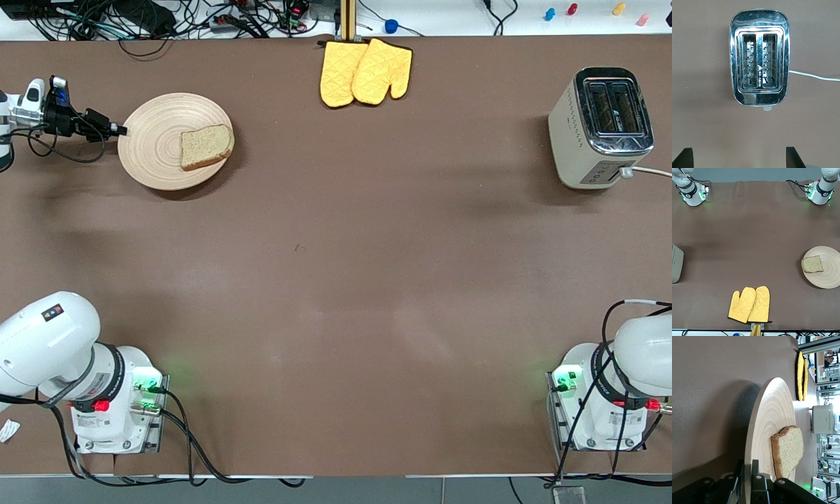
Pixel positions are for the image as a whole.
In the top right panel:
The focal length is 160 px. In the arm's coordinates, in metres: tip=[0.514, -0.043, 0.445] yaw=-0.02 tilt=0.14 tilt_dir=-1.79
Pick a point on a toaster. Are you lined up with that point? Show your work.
Toaster: at (759, 57)
Spot straight below the gripper: (747, 89)
Offset right in the image ≈ 0.032 m
Offset up in the image ≈ 0.083 m
Image right, in the arm's axes = (cos(yaw), sin(yaw)) = (cos(-0.02), sin(-0.02)) = (1.000, -0.020)
Image up, in the arm's axes = (-sin(yaw), cos(yaw)) = (0.020, 1.000)
Move = offset right × image right + offset up × image up = 0.032 × (1.000, -0.020) + 0.083 × (0.020, 1.000) = (0.034, 0.082) m
Target = tip + move = (0.514, -0.043) + (0.034, 0.082) = (0.548, 0.039) m
Distance to move = √(0.034² + 0.082²) = 0.089 m
Lined up (within 0.02 m)? 0.089 ≥ 0.02, so no
